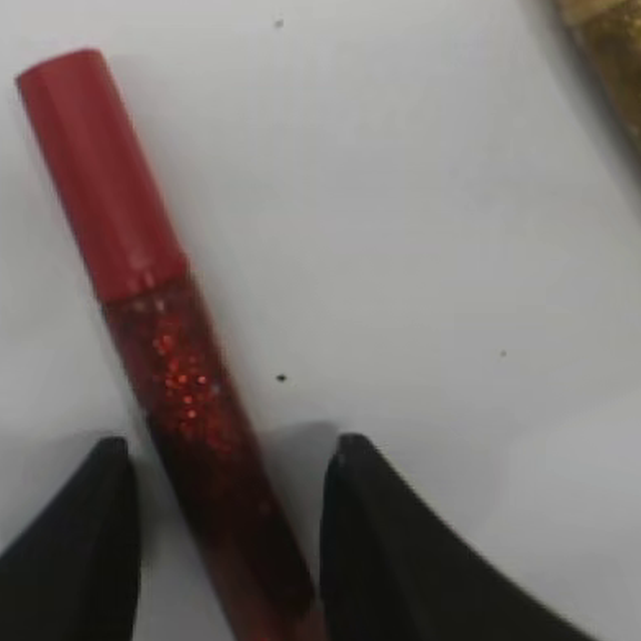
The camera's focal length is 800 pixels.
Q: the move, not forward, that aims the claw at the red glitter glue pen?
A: left by 0.9 centimetres, up by 2.3 centimetres
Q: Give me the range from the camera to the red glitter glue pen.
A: 10.8 centimetres
